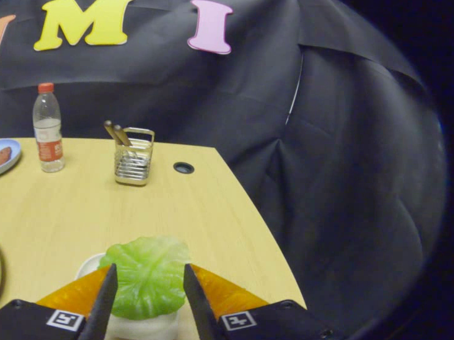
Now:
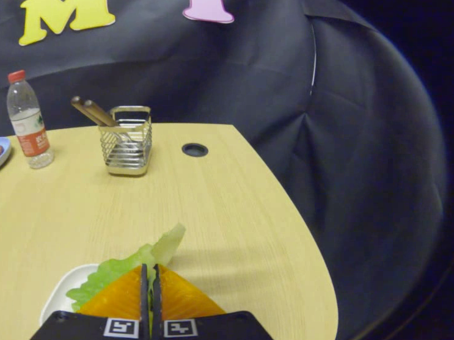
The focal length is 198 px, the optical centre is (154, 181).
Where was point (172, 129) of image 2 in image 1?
[166, 148]
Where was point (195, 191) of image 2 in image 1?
[185, 200]
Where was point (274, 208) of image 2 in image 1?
[245, 216]
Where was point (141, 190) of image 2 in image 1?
[143, 199]
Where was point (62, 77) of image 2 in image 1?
[70, 89]
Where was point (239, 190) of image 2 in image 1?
[218, 201]
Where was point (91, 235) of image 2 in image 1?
[108, 230]
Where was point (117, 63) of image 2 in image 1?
[122, 83]
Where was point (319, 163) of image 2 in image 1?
[289, 182]
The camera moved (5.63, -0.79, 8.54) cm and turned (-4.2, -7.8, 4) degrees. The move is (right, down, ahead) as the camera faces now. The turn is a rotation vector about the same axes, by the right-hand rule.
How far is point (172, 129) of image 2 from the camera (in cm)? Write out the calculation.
Same point in image 1: (166, 148)
Lens distortion: too large to triangulate
Depth ≈ 50.1 cm
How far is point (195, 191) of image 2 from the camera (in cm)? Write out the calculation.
Same point in image 1: (185, 200)
Lens distortion: small
Without the rotation = (185, 200) rotated by (4.2, 7.8, -4) degrees = (214, 183)
Disparity in x = 214 − 195 = 19 px
Pixels from centre = 214 − 154 = 60 px
Depth = (focal length × move right − pixels from centre × move ahead) / disparity = (198 × 5.63 − 60 × 8.54) / 19 = (1114.74 − 512.4) / 19 = 602.34 / 19 = 31.7 cm
